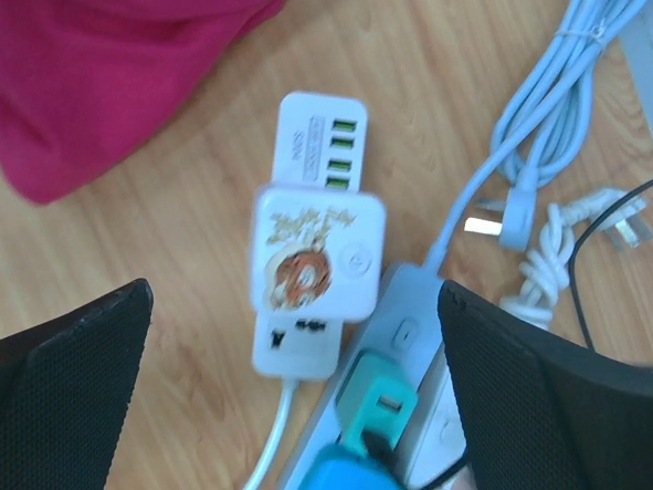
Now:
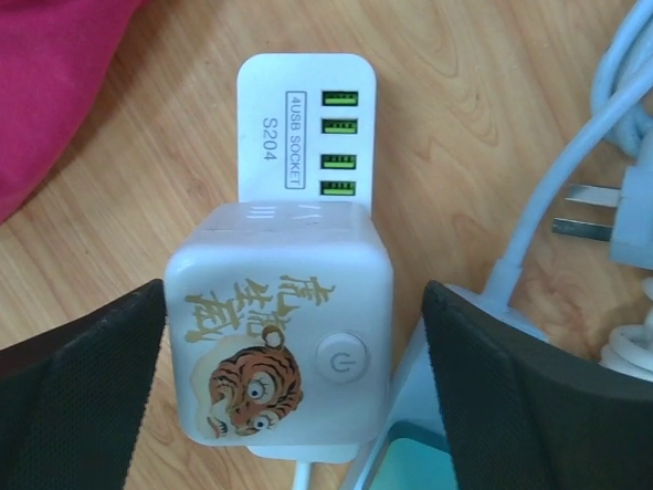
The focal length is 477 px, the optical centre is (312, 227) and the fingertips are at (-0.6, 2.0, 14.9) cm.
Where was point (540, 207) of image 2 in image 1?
[459, 209]
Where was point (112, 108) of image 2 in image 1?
[174, 118]
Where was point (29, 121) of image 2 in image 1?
[134, 114]
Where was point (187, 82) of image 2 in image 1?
[232, 106]
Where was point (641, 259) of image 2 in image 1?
[516, 244]
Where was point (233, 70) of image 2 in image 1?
[266, 102]
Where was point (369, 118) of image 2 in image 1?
[361, 140]
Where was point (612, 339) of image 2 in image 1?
[501, 302]
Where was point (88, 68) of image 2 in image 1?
[185, 85]
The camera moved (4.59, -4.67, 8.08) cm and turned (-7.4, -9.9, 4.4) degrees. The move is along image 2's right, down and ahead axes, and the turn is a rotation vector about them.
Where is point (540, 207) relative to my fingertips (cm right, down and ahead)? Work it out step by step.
Same point in image 1: (459, 209)
Lens distortion: small
With the camera's turn undone = (459, 209) rotated by (7.4, 9.9, -4.4) degrees = (554, 127)
Shift in y = 127 - 207 = -80 px
Pixels from centre = 127 - 227 = -100 px
Depth = (focal length * move down - pixels from centre * move ahead) / shift = (477 * (-4.67) - (-100) * 8.08) / (-80) = (-2227.59 - (-808)) / (-80) = -1419.59 / (-80) = 17.7 cm
Right of the camera = (x - centre x) * depth / focal length = (540 - 312) * 17.7 / 477 = 8.5 cm
Down from the camera = (y - centre y) * depth / focal length = (207 - 227) * 17.7 / 477 = -0.7 cm
Offset = (right, down, depth) - fingertips = (8.5, -0.7, 17.7) - (-0.6, 2.0, 14.9) = (9.1, -2.7, 2.8) cm
Between the fingers? no
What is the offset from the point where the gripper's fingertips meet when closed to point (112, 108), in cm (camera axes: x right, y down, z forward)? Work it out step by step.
Same point in image 1: (174, 118)
Lens distortion: small
With the camera's turn undone = (174, 118) rotated by (7.4, 9.9, -4.4) degrees = (246, 64)
Shift in x = 246 - 112 = 134 px
Pixels from centre = 246 - 312 = -66 px
Depth = (focal length * move right - pixels from centre * move ahead) / shift = (477 * 4.59 - (-66) * 8.08) / 134 = (2189.43 - (-533.28)) / 134 = 2722.71 / 134 = 20.3 cm
Right of the camera = (x - centre x) * depth / focal length = (112 - 312) * 20.3 / 477 = -8.5 cm
Down from the camera = (y - centre y) * depth / focal length = (108 - 227) * 20.3 / 477 = -5.1 cm
Offset = (right, down, depth) - fingertips = (-8.5, -5.1, 20.3) - (-0.6, 2.0, 14.9) = (-7.9, -7.1, 5.4) cm
Between the fingers? no
